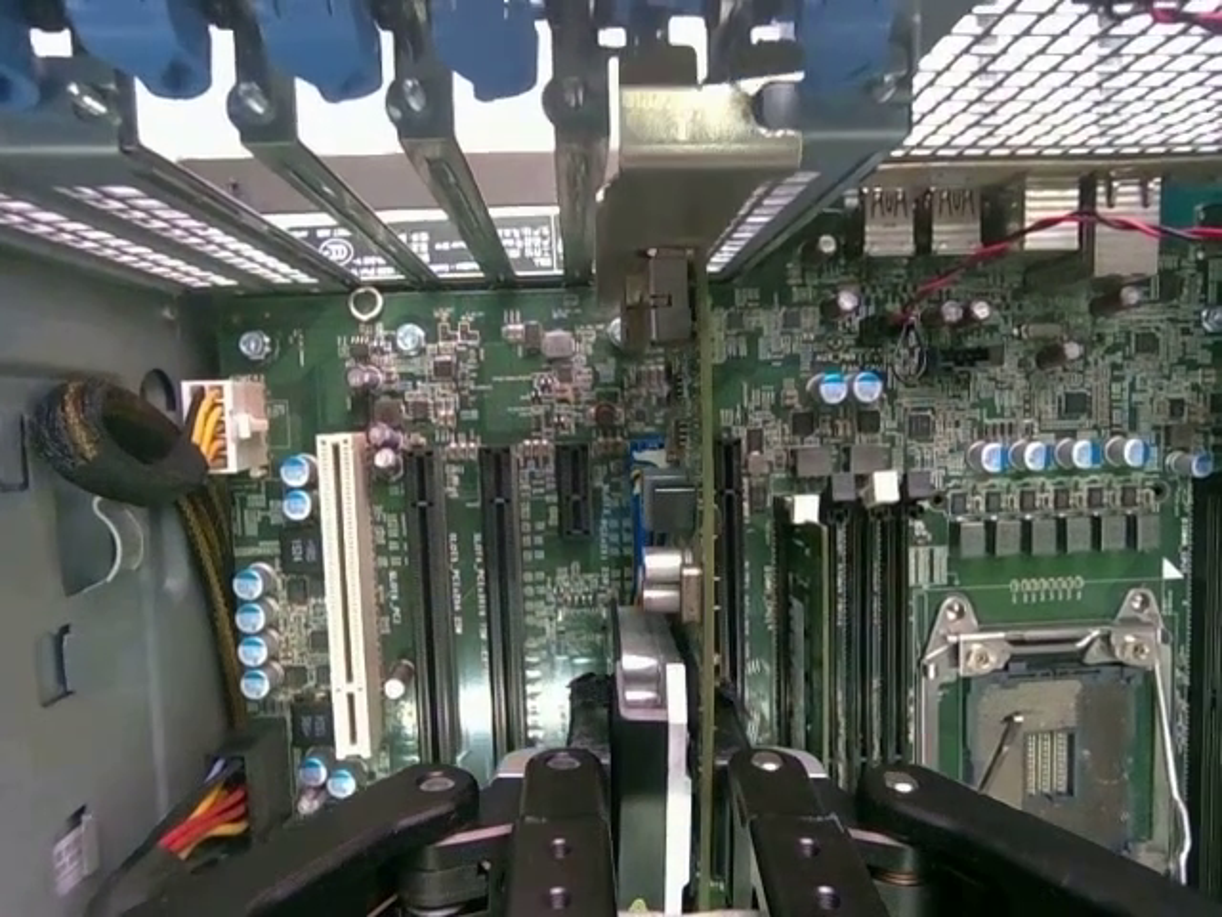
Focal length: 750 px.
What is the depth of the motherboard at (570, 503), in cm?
21.2
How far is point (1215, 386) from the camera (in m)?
0.213
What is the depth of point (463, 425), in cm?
20.4
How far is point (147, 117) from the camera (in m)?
0.095
